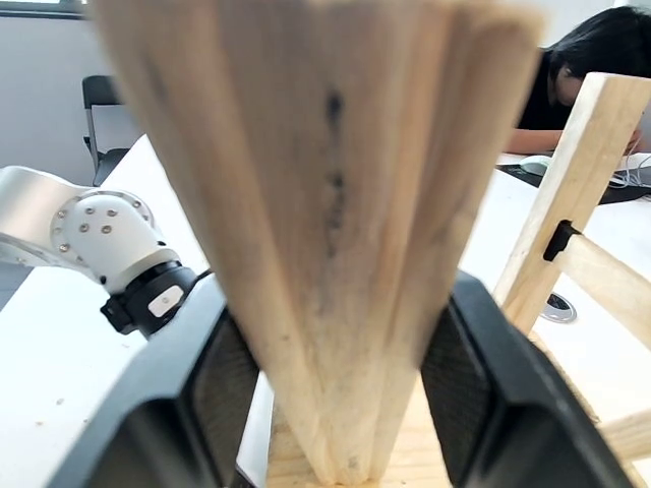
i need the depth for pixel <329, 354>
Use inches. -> 2.8 inches
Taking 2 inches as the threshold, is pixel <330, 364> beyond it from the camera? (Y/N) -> Y
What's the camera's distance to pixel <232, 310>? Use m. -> 0.063 metres
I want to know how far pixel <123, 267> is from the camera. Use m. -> 0.197 metres
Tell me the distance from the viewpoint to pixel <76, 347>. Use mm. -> 247 millimetres
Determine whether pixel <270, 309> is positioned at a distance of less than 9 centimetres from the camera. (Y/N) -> Y
